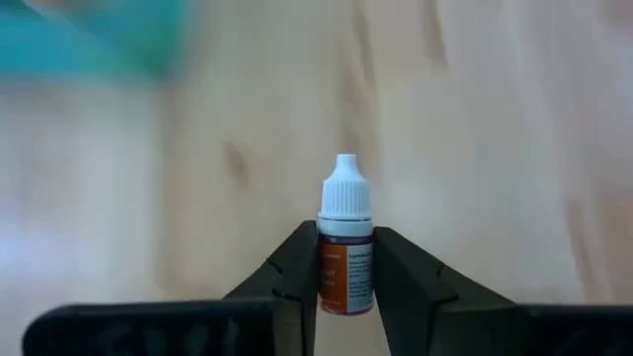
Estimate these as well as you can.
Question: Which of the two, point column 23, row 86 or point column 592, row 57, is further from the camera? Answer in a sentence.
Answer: Of point column 23, row 86 and point column 592, row 57, the more distant from the viewpoint is point column 23, row 86.

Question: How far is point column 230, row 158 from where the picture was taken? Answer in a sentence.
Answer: The camera is separated from point column 230, row 158 by 18.3 cm.

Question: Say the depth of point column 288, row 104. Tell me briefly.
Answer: Point column 288, row 104 is at a depth of 18.6 cm.

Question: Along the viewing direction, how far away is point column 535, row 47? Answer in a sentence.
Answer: The picture puts point column 535, row 47 at a depth of 17.7 cm.

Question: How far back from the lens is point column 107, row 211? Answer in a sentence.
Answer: The picture puts point column 107, row 211 at a depth of 18.5 cm.

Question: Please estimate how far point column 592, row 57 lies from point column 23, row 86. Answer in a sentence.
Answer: The distance from point column 592, row 57 to point column 23, row 86 is 34.4 cm.

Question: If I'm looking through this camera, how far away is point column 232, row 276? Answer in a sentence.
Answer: From the viewpoint of this photo, point column 232, row 276 is 17.1 cm away.

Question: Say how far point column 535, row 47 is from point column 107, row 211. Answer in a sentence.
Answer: The estimated distance from point column 107, row 211 to point column 535, row 47 is 26.2 cm.

